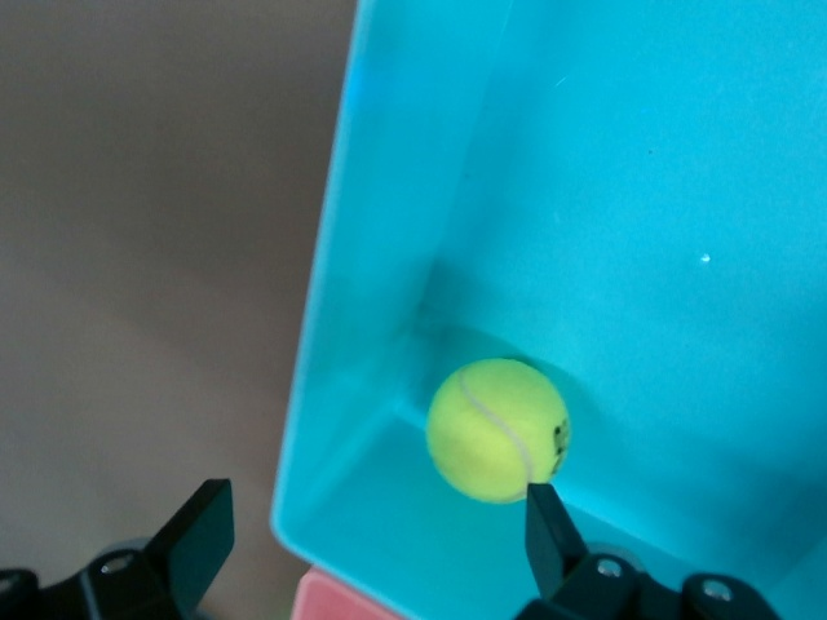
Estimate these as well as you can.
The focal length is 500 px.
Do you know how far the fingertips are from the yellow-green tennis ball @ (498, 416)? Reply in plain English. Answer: Straight-line range from the fingertips to the yellow-green tennis ball @ (498, 416): 60 mm.
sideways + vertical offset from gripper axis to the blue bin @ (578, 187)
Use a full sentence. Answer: In the gripper's frame, pointing the fingers straight at the blue bin @ (578, 187) calls for a shift of 80 mm right and 106 mm up.
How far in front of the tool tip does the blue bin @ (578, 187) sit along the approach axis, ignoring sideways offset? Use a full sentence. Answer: Measured along the approach axis, the fingertips are short of the blue bin @ (578, 187) by 60 mm.
